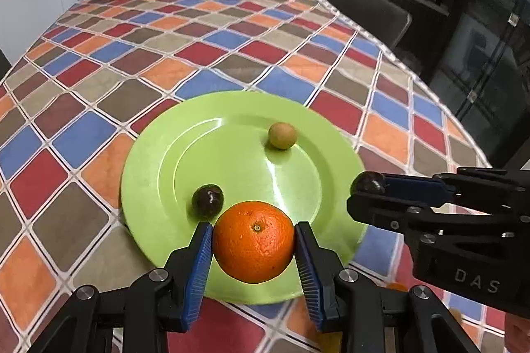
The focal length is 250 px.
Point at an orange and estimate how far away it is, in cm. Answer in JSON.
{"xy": [254, 234], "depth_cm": 10.1}
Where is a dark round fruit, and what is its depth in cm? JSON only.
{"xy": [209, 196], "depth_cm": 18.7}
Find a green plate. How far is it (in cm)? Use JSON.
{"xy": [213, 137], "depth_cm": 25.2}
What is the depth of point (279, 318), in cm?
15.8
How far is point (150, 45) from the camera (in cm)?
38.0
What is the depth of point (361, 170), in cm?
23.0
